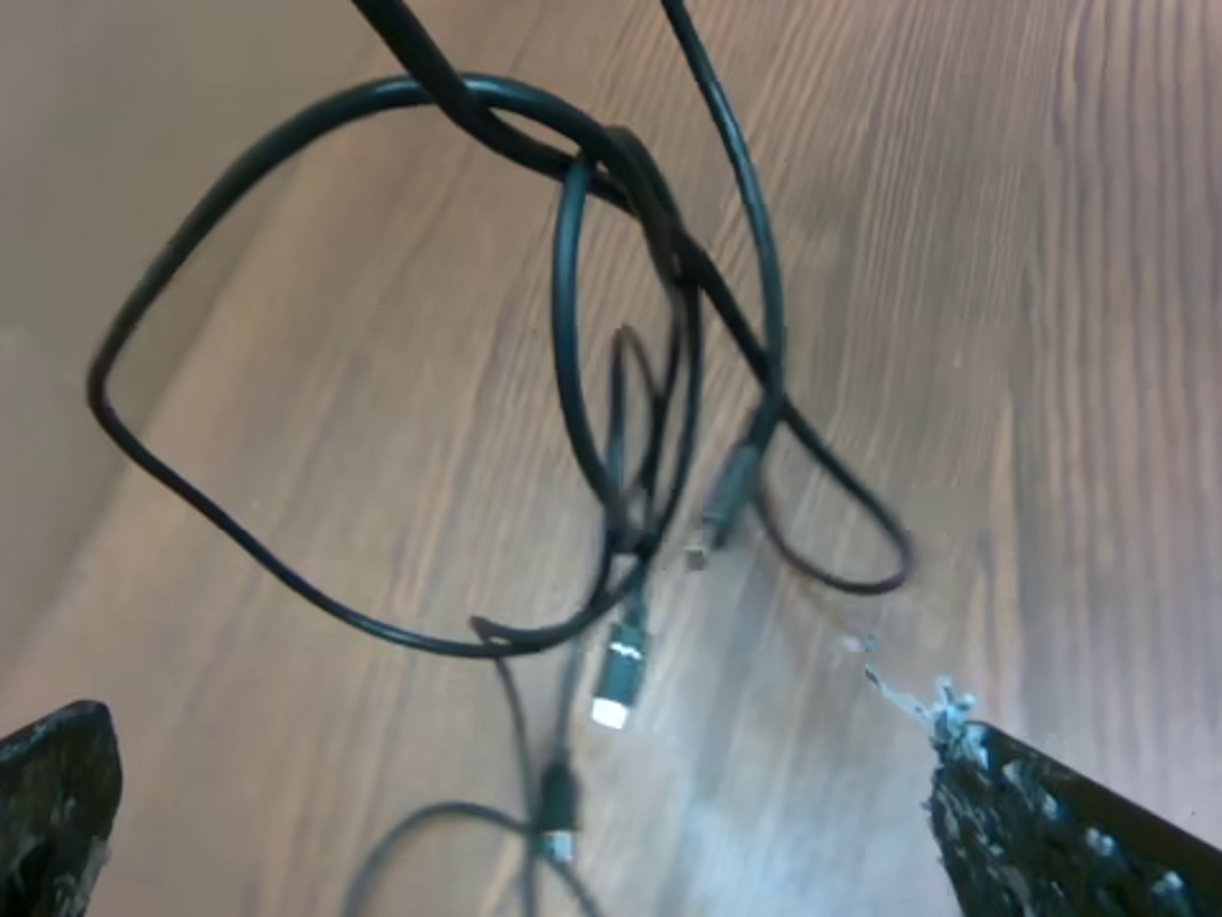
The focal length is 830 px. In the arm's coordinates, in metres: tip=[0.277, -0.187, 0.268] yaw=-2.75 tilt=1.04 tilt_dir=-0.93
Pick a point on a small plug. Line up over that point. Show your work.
Small plug: pixel (627, 645)
Where the gripper would land: (814, 887)
Offset right in the picture ≈ -0.067 m
Offset up in the picture ≈ 0.100 m
Picture right, in the arm's axes = (cos(yaw), sin(yaw)) = (cos(-2.75), sin(-2.75)) = (-0.924, -0.382)
Picture up, in the arm's axes = (-sin(yaw), cos(yaw)) = (0.382, -0.924)
Move = offset right × picture right + offset up × picture up = -0.067 × (-0.924, -0.382) + 0.100 × (0.382, -0.924) = (0.100, -0.067) m
Goal = tip + move = (0.277, -0.187) + (0.100, -0.067) = (0.377, -0.254) m
Length of the move = √(0.100² + (-0.067)²) = 0.120 m
Lined up already (within 0.02 m)? 0.120 ≥ 0.02, so no
